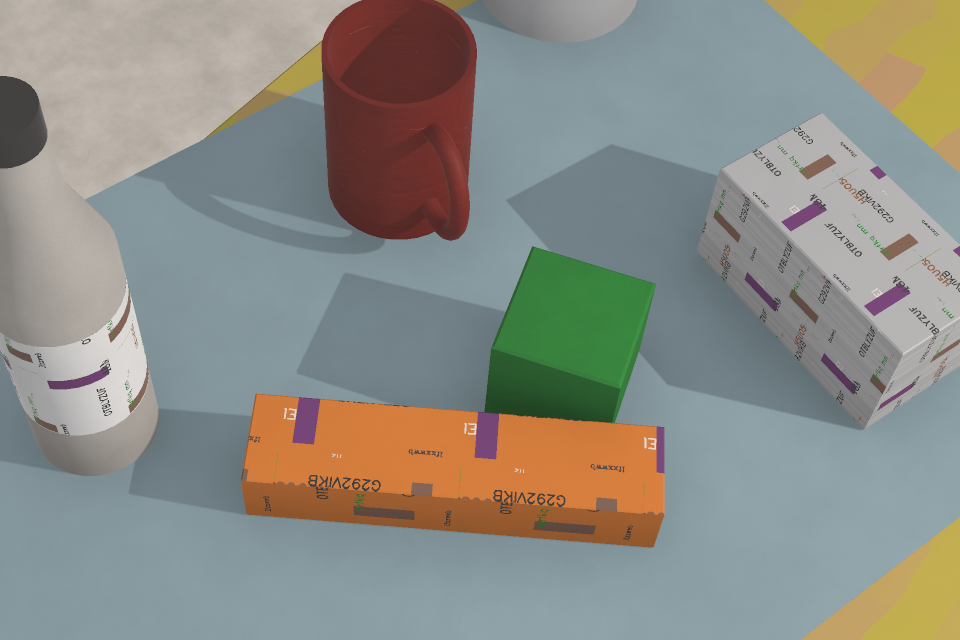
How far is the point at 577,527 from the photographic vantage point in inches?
28.24

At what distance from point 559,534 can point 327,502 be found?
4.32 inches

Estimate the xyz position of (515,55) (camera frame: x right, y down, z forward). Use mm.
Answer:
(21, -154, 900)

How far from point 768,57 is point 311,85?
10.57 inches

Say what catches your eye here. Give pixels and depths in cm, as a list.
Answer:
- bottle (66,307): 62.3 cm
- box (838,267): 73.8 cm

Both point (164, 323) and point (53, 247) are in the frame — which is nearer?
point (53, 247)

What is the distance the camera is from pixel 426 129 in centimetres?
75.0

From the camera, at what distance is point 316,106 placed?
0.871m

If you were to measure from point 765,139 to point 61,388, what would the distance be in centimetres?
42.1

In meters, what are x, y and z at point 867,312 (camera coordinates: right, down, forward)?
(0.182, -0.004, 0.724)

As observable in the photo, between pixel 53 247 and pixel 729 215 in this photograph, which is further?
pixel 729 215

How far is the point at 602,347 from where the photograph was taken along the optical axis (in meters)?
0.717

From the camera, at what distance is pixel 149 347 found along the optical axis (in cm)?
77.8

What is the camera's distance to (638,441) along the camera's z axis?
72.1cm

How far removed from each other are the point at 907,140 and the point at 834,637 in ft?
1.019

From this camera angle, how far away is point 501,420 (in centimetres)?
72.3

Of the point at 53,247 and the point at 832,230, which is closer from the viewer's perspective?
the point at 53,247

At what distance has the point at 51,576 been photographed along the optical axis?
70.8 centimetres
